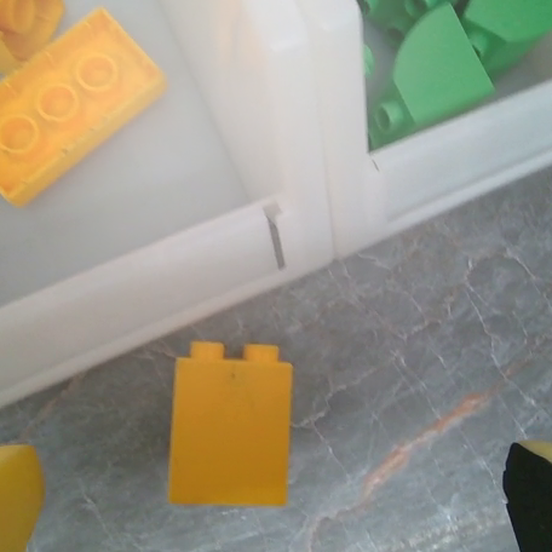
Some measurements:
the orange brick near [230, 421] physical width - 0.032 meters
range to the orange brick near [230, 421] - 0.129 meters
